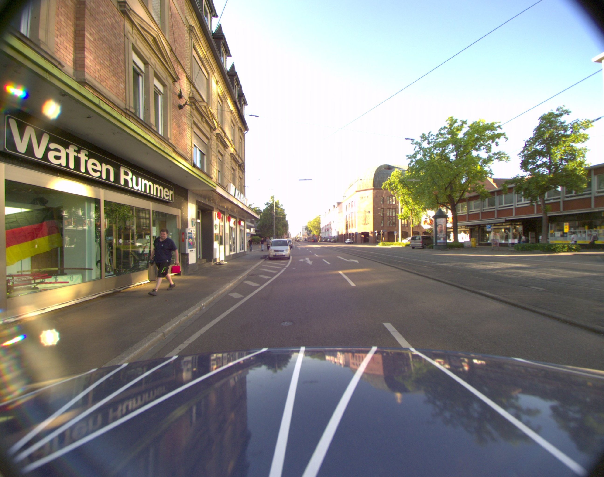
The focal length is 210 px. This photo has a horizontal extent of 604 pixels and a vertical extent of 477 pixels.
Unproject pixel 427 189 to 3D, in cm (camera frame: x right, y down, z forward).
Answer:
(1629, -680, 2790)

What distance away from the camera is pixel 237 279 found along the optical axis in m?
8.83

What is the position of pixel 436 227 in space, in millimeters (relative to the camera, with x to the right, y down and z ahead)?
(17203, -1657, 27328)

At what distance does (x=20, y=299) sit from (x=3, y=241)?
3.81ft

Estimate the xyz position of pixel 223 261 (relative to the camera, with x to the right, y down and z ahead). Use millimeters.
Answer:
(-5194, 1354, 13868)

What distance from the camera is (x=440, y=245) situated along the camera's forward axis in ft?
88.5

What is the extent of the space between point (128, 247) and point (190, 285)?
2.32m

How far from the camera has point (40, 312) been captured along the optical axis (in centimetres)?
384

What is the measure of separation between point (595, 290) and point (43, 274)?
13717 mm

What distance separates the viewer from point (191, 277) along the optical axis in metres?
9.07

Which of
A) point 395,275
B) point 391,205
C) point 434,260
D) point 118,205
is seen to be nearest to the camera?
point 118,205

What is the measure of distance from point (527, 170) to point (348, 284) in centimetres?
2448

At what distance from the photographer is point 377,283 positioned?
7.54 meters

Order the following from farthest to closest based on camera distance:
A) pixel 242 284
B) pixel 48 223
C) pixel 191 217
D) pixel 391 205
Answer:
pixel 391 205
pixel 191 217
pixel 242 284
pixel 48 223

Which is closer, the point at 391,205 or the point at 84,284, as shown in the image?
the point at 84,284

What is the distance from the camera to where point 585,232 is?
72.3 ft

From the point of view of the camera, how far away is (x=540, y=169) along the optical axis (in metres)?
21.9

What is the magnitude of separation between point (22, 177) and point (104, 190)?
1.51 metres

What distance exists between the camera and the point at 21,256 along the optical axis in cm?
423

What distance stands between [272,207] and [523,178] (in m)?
52.3

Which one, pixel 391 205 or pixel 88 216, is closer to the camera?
pixel 88 216

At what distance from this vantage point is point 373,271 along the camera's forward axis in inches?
400

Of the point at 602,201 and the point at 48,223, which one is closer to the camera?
the point at 48,223
